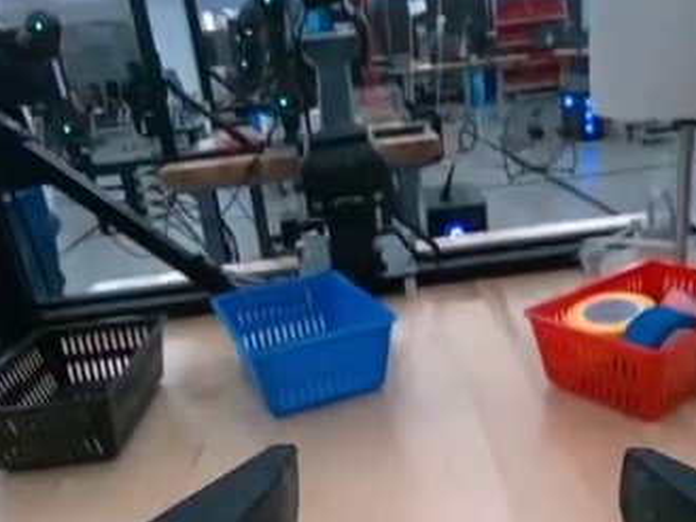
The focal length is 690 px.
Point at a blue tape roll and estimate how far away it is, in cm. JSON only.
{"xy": [663, 321], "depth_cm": 42.5}
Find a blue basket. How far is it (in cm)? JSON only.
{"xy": [285, 321], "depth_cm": 61.1}
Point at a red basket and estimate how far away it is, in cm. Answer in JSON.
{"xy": [639, 380], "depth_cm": 42.4}
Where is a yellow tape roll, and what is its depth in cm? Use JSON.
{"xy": [601, 312], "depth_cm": 47.9}
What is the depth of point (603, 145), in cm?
496.2
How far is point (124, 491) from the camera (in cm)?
42.8
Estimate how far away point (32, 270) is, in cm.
71.3
